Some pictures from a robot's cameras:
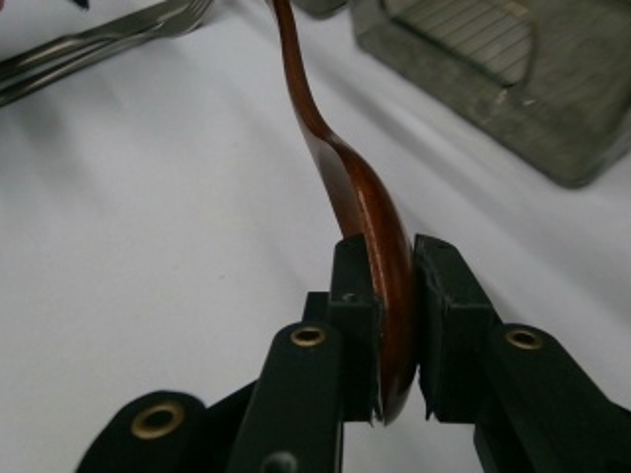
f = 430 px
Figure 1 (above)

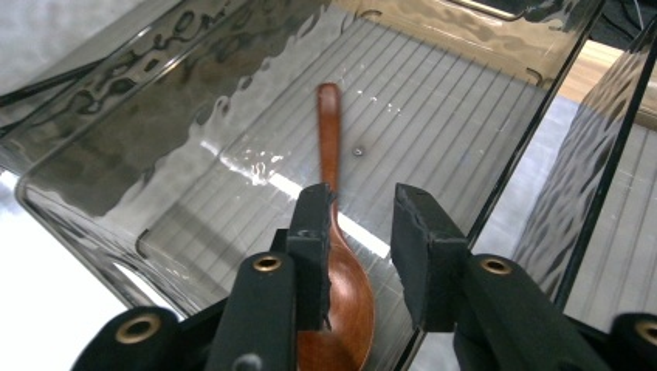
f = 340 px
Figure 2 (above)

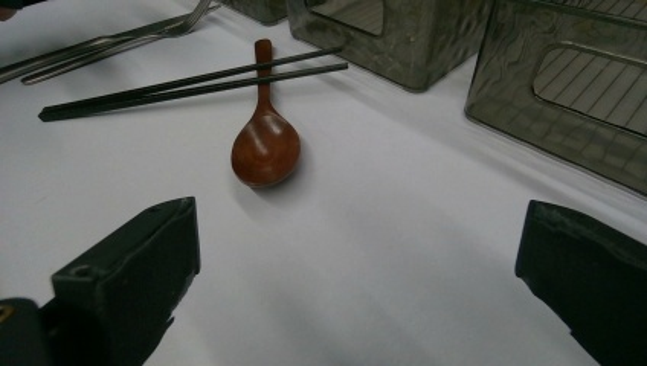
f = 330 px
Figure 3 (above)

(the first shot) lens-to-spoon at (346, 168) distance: 0.095 m.
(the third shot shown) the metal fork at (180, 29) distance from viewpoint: 0.339 m.
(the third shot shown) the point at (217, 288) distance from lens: 0.155 m.
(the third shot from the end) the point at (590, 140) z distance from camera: 0.143 m.
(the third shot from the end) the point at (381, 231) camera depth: 0.085 m.
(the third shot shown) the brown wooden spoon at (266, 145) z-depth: 0.187 m.
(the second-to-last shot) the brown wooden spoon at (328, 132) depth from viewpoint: 0.212 m.
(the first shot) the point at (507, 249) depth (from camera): 0.156 m.
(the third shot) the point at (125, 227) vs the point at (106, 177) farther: The point at (106, 177).
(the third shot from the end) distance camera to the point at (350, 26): 0.249 m.
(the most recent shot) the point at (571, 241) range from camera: 0.068 m.
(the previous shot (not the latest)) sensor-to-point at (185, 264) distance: 0.187 m.
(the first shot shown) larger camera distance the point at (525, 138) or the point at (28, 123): The point at (28, 123).
